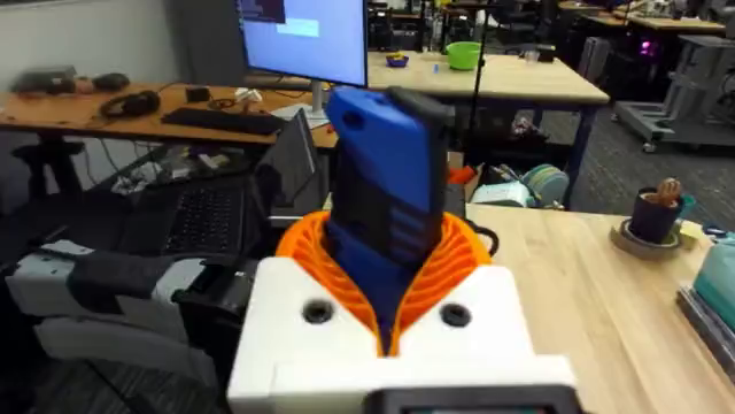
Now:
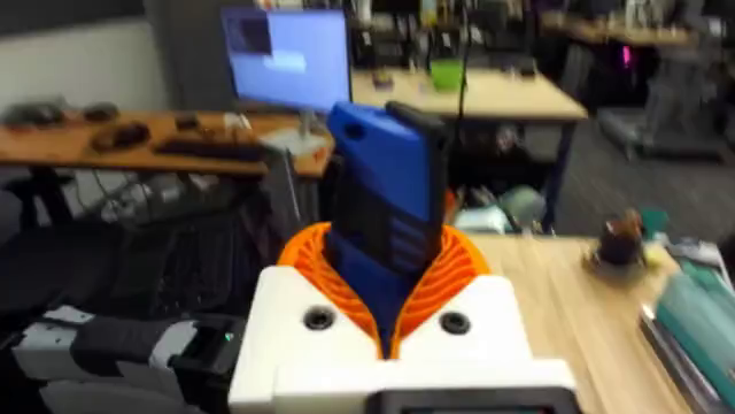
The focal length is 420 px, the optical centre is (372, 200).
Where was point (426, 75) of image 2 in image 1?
[441, 56]
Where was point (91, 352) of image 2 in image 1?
[88, 284]
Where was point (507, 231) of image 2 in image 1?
[529, 205]
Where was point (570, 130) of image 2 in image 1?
[589, 114]
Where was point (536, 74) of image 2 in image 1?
[554, 59]
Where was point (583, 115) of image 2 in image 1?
[604, 99]
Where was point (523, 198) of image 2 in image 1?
[545, 175]
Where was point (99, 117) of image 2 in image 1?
[109, 87]
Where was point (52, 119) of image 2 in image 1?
[62, 87]
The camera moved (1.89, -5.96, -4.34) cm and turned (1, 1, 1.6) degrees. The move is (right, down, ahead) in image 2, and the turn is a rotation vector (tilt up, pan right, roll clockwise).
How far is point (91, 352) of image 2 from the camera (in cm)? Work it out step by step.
Same point in image 1: (88, 284)
Lens distortion: small
With the camera's turn undone = (88, 284) rotated by (-1, -1, -1.6) degrees = (79, 301)
Parallax in y = 301 - 352 = -51 px
Pixels from centre = 301 - 200 = 101 px
Depth = (focal length * move down - pixels from centre * move ahead) / parallax = (420 * (-5.96) - 101 * (-4.34)) / (-51) = (-2503.2 - (-438.34)) / (-51) = -2064.86 / (-51) = 40.5 cm
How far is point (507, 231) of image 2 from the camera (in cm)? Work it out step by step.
Same point in image 1: (529, 205)
Lens distortion: small
With the camera's turn undone = (529, 205) rotated by (-1, -1, -1.6) degrees = (521, 208)
Parallax in y = 208 - 231 = -23 px
Pixels from centre = 208 - 200 = 8 px
Depth = (focal length * move down - pixels from centre * move ahead) / parallax = (420 * (-5.96) - 8 * (-4.34)) / (-23) = (-2503.2 - (-34.72)) / (-23) = -2468.48 / (-23) = 107.3 cm
